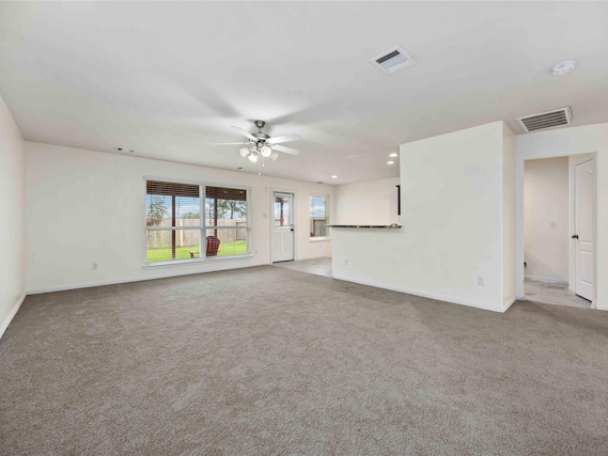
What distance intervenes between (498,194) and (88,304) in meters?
5.60

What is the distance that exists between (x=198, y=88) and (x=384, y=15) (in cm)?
175

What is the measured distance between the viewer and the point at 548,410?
1561 millimetres

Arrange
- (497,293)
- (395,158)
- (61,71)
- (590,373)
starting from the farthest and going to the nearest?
(395,158)
(497,293)
(61,71)
(590,373)

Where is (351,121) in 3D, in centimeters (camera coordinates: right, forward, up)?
(60, 341, 134)

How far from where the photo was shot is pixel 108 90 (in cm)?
265

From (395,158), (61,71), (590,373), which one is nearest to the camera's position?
(590,373)

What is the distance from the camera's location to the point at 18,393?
5.95ft

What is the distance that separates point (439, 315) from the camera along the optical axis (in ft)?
10.5

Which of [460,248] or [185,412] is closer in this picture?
[185,412]

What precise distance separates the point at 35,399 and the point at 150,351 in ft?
2.38

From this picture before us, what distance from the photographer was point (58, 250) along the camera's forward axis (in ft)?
15.0

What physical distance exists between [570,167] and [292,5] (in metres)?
5.10

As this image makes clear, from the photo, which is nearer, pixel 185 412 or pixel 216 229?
pixel 185 412

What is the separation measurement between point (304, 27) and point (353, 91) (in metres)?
0.97

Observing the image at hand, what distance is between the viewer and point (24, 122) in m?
3.52

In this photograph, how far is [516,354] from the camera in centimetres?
225

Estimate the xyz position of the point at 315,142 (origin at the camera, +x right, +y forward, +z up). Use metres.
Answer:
(0.19, 4.33, 1.36)

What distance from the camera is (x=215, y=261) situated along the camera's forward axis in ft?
21.0

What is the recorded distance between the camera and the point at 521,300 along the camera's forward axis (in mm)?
3802

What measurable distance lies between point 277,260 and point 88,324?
16.2ft

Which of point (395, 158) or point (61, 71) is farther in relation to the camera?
point (395, 158)

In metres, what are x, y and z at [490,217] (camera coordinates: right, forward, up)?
(2.38, 3.39, 0.13)
